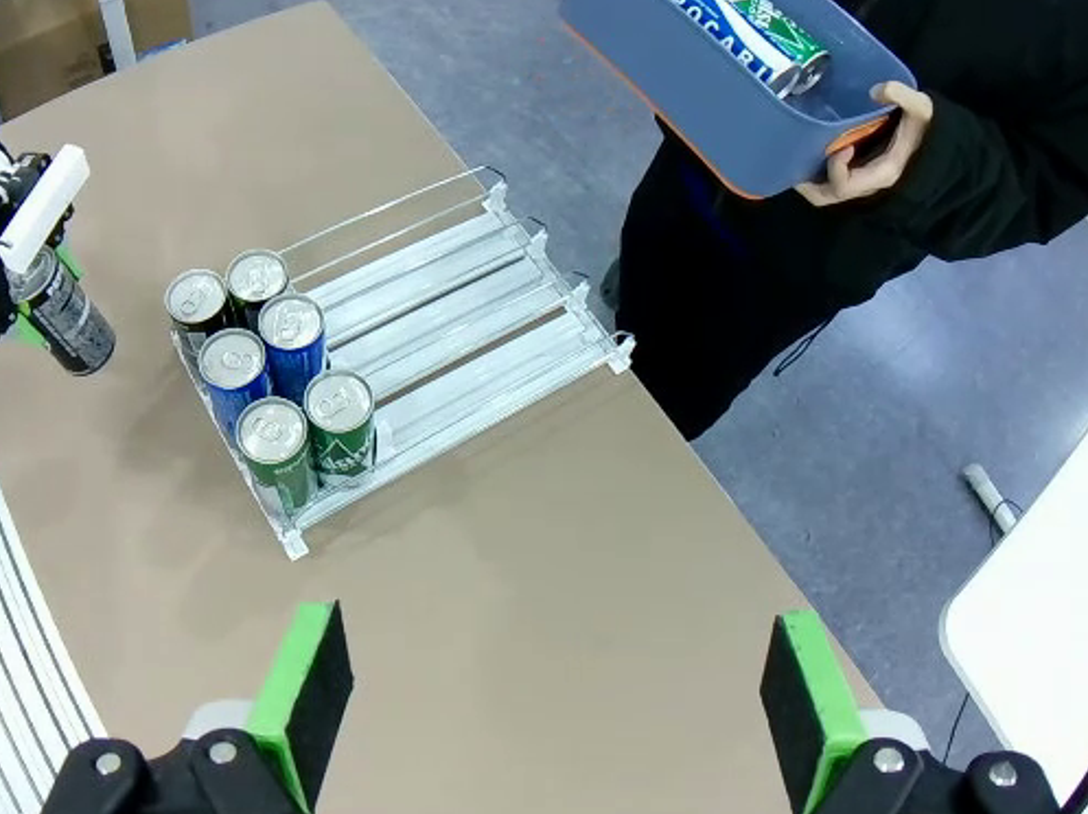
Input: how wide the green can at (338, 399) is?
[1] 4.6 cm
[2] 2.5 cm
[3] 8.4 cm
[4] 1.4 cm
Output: [1] 4.6 cm
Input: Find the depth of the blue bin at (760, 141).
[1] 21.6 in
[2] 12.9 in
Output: [1] 21.6 in
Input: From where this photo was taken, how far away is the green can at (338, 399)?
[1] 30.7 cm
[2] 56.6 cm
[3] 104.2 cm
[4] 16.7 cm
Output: [2] 56.6 cm
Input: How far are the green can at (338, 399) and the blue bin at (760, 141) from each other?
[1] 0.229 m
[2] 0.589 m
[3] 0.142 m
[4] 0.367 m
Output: [4] 0.367 m
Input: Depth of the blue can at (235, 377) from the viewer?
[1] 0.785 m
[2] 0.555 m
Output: [2] 0.555 m
